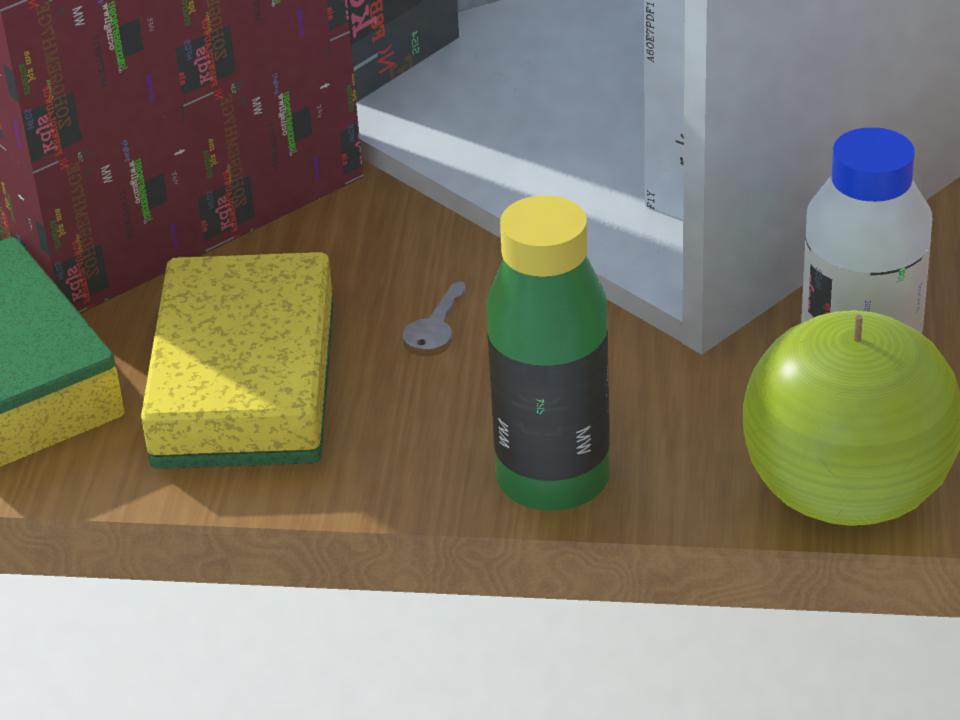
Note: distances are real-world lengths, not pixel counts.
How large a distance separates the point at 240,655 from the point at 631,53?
96.9 centimetres

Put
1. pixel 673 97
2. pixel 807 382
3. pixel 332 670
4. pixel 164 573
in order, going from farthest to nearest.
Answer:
pixel 332 670, pixel 673 97, pixel 164 573, pixel 807 382

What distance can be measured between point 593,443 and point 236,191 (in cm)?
22.6

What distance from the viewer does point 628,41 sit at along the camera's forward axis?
111.7 cm

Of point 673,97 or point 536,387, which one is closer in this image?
point 536,387

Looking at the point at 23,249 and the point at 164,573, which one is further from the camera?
the point at 23,249

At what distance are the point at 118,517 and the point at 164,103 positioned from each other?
0.178m

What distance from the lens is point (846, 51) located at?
0.929 metres

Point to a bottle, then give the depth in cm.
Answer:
(548, 359), 83.9 cm

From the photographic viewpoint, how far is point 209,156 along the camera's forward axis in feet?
3.262

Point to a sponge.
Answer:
(240, 361)

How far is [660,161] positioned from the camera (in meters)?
0.993

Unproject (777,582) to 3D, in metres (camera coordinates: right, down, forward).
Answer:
(0.108, 0.081, 0.871)

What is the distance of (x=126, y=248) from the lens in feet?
3.247

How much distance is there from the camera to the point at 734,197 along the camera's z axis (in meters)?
0.918

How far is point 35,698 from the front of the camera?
1931mm

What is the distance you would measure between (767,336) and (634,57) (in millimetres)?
201

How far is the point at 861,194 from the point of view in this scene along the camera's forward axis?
0.883m

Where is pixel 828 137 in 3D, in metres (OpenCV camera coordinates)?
(0.138, -0.088, 0.947)
